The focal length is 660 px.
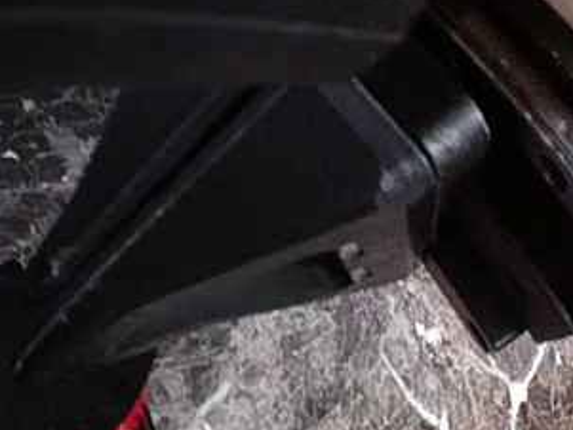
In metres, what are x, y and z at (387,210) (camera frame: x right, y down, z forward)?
(0.012, -0.001, 0.080)

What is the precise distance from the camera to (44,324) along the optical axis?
10.3 centimetres

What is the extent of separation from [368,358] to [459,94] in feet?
0.679

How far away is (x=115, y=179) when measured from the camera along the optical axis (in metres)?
0.096

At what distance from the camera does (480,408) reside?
30.0 cm

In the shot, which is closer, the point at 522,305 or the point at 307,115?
the point at 307,115

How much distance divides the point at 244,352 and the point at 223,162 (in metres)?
0.160

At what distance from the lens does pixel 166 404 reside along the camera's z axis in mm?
206

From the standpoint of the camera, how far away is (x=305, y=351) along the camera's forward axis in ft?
0.826

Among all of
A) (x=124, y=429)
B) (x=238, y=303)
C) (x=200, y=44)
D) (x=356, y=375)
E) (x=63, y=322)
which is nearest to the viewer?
(x=200, y=44)

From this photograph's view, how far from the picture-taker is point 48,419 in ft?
0.376

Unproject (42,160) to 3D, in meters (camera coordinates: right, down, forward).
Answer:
(-0.087, -0.020, 0.223)

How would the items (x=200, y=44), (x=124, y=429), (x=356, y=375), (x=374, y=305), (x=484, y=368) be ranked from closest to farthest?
(x=200, y=44) → (x=124, y=429) → (x=356, y=375) → (x=374, y=305) → (x=484, y=368)

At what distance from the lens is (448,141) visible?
78 millimetres

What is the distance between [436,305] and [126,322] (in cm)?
23.8

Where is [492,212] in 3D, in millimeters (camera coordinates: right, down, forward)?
(32, -1, 98)

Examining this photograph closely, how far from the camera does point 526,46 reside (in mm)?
78

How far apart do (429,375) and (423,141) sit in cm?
23.1

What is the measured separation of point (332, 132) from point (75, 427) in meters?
0.083

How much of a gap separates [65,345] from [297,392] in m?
0.151

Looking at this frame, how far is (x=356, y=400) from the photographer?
0.255 meters

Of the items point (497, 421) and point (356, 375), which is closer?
point (356, 375)

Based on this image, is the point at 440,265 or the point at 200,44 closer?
the point at 200,44
